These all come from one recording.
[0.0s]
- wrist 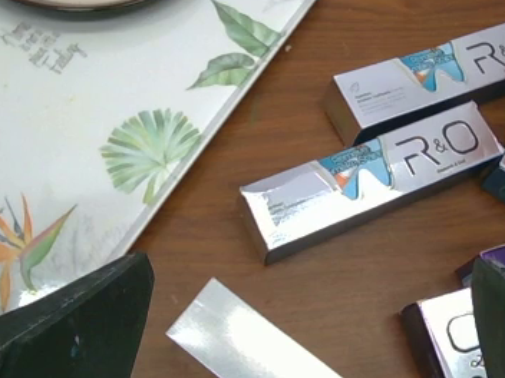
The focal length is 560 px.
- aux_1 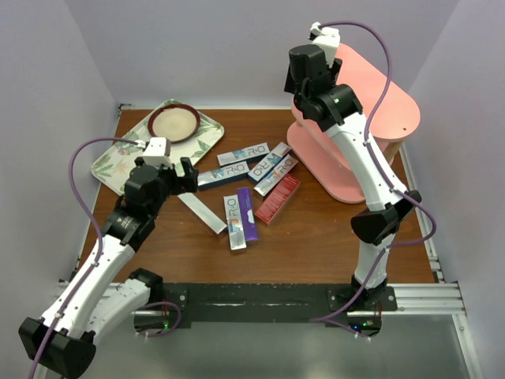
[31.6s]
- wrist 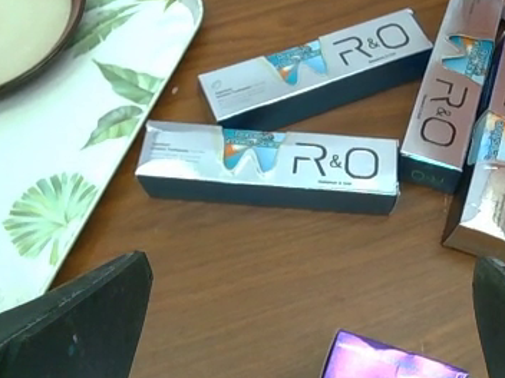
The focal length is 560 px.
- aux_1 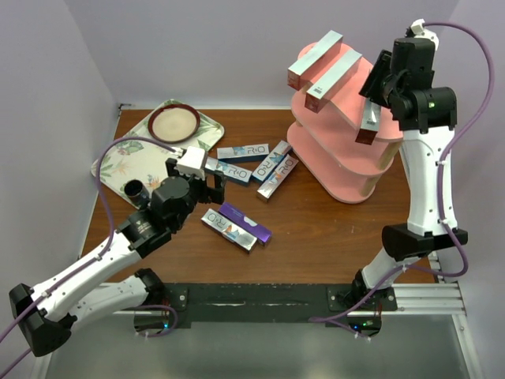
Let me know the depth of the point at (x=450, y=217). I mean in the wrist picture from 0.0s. 0.402 metres
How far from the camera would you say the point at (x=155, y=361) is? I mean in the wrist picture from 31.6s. 0.388 metres
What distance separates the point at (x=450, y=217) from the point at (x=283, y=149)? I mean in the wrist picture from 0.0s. 0.134 metres
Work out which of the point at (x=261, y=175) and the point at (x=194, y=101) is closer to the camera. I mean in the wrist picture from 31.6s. The point at (x=261, y=175)
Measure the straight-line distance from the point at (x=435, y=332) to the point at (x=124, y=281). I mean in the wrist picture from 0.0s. 0.250 metres
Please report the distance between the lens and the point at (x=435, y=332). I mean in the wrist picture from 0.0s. 0.331 metres
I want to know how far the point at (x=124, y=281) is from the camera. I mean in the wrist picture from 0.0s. 0.135 metres
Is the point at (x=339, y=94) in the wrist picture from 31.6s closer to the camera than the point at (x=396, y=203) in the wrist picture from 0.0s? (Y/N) N
